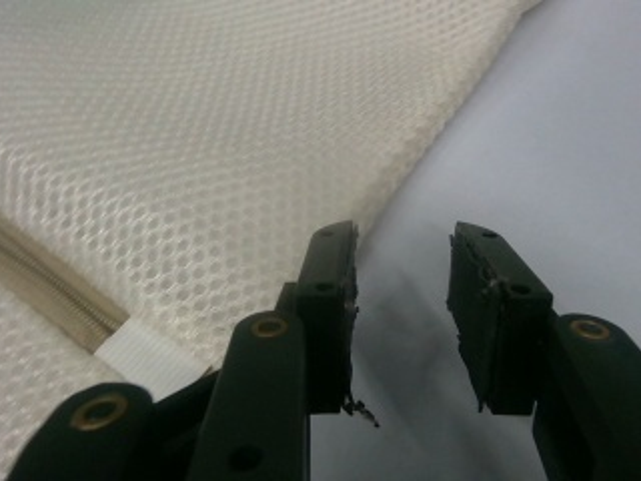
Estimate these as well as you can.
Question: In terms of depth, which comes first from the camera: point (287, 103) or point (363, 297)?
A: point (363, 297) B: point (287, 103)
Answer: A

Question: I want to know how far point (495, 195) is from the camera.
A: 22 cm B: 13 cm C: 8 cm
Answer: B

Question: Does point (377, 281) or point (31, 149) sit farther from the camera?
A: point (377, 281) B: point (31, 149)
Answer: B

